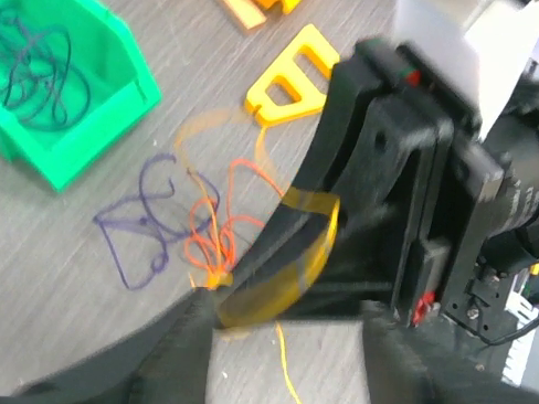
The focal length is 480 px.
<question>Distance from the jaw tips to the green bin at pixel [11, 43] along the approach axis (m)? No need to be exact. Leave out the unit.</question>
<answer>0.31</answer>
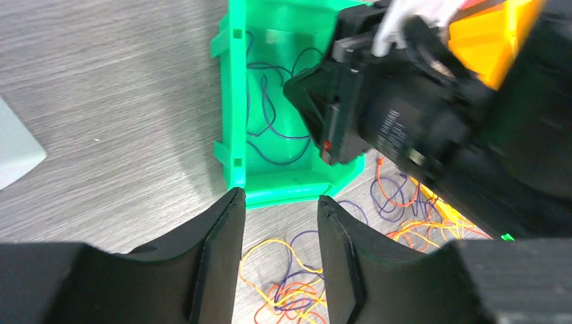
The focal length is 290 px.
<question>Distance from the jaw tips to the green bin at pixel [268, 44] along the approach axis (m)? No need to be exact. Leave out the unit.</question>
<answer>0.19</answer>
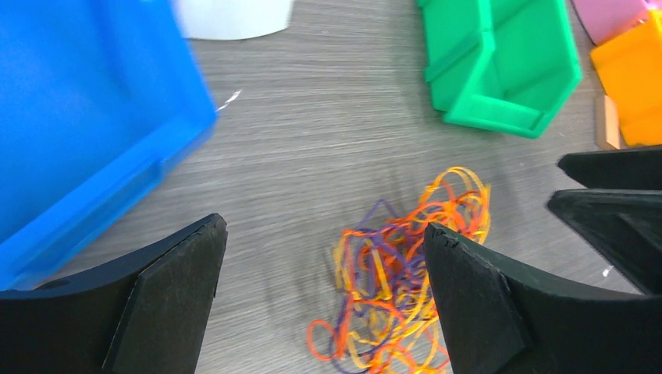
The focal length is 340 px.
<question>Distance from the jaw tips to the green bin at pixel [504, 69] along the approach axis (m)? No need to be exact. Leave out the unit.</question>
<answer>0.26</answer>
